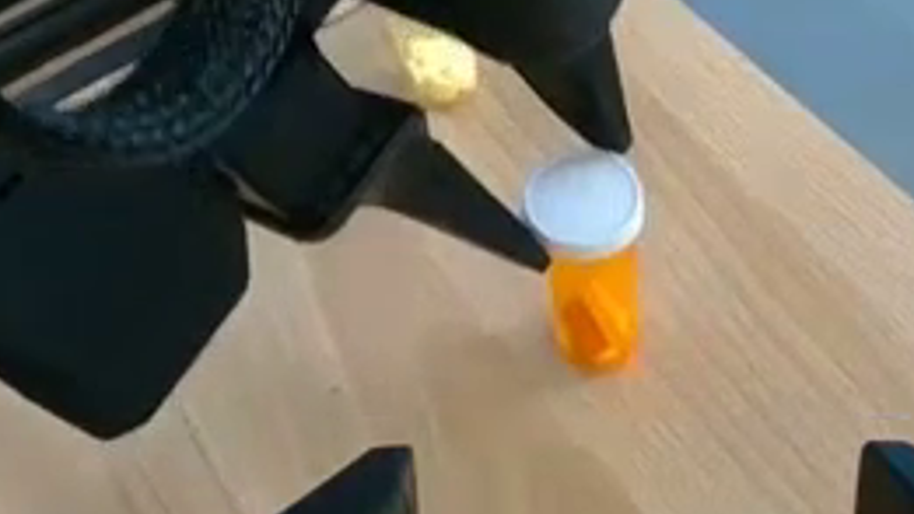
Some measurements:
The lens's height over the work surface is 10.4in.
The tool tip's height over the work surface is 6.3in.
